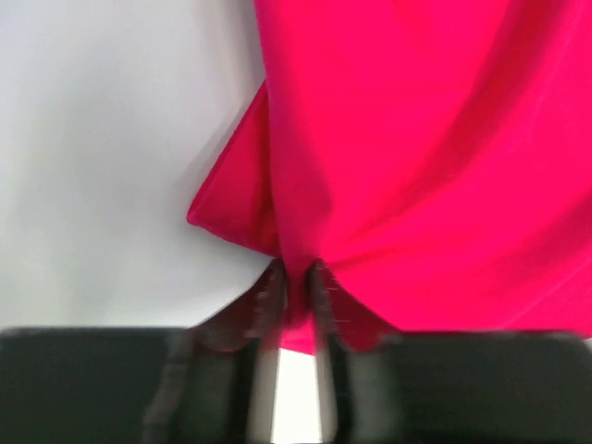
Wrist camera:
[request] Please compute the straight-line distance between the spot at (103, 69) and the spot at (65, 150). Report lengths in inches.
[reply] 1.1 inches.
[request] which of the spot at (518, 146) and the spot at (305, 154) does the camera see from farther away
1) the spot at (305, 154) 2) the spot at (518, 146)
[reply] 2)
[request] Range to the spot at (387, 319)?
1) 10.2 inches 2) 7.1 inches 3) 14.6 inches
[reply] 2)
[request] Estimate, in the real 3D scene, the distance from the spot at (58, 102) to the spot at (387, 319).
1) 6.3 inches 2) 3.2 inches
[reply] 1)
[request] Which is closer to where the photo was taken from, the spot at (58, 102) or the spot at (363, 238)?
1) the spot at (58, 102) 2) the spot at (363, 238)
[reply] 1)
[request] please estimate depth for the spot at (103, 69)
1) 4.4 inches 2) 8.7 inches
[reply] 1)
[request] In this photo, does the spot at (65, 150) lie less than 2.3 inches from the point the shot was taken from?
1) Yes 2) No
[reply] 2)
